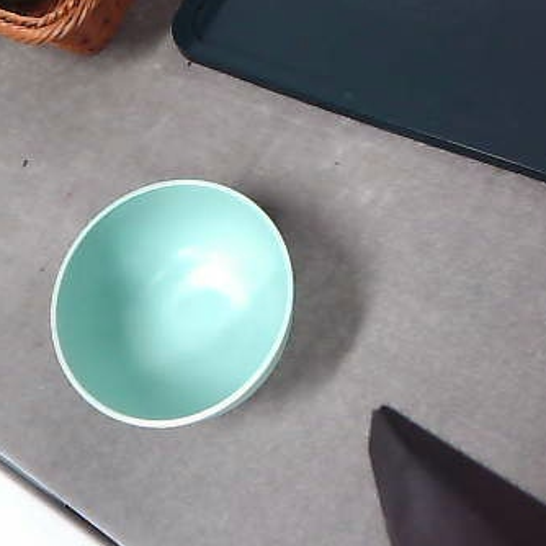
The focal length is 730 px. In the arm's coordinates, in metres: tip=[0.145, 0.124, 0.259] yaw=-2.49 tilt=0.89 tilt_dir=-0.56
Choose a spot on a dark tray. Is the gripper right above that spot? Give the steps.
Dark tray: pixel (484, 17)
Spot straight below the gripper: (377, 543)
Gap right in the image ≈ 0.086 m
Gap up in the image ≈ 0.259 m
Image right, in the arm's axes = (cos(yaw), sin(yaw)) = (cos(-2.49), sin(-2.49)) = (-0.795, -0.606)
Image up, in the arm's axes = (-sin(yaw), cos(yaw)) = (0.606, -0.795)
Move = gap right · image right + gap up · image up = 0.086 · (-0.795, -0.606) + 0.259 · (0.606, -0.795) = (0.089, -0.258) m
New position = tip + move = (0.145, 0.124) + (0.089, -0.258) = (0.234, -0.134) m
Length of the move = √(0.089² + (-0.258)²) = 0.273 m
Lined up (within 0.02 m)? 0.273 ≥ 0.02, so no
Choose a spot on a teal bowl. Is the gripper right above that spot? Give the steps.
Teal bowl: pixel (172, 308)
Spot straight below the gripper: (377, 543)
Gap right in the image ≈ -0.092 m
Gap up in the image ≈ 0.118 m
Image right, in the arm's axes = (cos(yaw), sin(yaw)) = (cos(-2.49), sin(-2.49)) = (-0.795, -0.606)
Image up, in the arm's axes = (-sin(yaw), cos(yaw)) = (0.606, -0.795)
Move = gap right · image right + gap up · image up = -0.092 · (-0.795, -0.606) + 0.118 · (0.606, -0.795) = (0.145, -0.038) m
New position = tip + move = (0.145, 0.124) + (0.145, -0.038) = (0.290, 0.086) m
Length of the move = √(0.145² + (-0.038)²) = 0.150 m
Lined up (within 0.02 m)? 0.150 ≥ 0.02, so no
